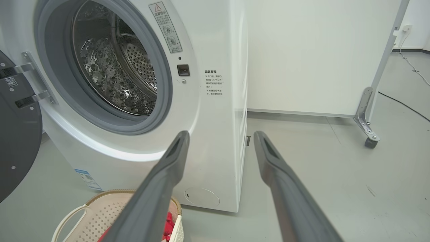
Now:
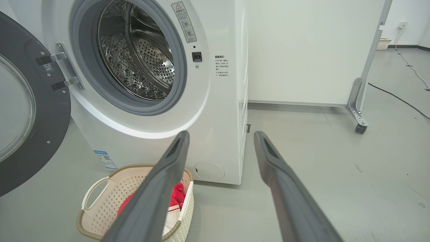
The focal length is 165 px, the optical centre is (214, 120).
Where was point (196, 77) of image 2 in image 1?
[184, 95]
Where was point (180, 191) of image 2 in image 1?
[168, 221]
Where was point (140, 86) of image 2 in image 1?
[128, 95]
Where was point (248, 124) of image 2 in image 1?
[248, 136]
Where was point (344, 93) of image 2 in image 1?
[352, 103]
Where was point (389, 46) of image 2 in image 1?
[393, 50]
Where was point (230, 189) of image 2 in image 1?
[226, 216]
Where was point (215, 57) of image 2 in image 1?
[205, 72]
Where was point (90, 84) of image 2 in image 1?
[63, 98]
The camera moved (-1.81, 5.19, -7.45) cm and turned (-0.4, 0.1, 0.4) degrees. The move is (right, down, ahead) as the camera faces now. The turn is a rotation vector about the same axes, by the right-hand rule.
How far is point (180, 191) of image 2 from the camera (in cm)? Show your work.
Match in image 1: (168, 221)
Lens distortion: small
Without the rotation = (168, 221) rotated by (0.4, -0.1, -0.4) degrees = (169, 220)
Parallax in y = 220 - 191 = 29 px
Pixels from centre = 220 - 120 = 100 px
Depth = (focal length * move down - pixels from centre * move ahead) / parallax = (165 * 5.19 - 100 * (-7.45)) / 29 = (856.35 - (-745)) / 29 = 1601.35 / 29 = 55.2 cm
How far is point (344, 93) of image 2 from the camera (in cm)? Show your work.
Match in image 1: (352, 103)
Lens distortion: small
Without the rotation = (352, 103) rotated by (0.4, -0.1, -0.4) degrees = (351, 101)
Parallax in y = 101 - 93 = 8 px, too small to triangulate
Estimated depth: about 88.1 cm
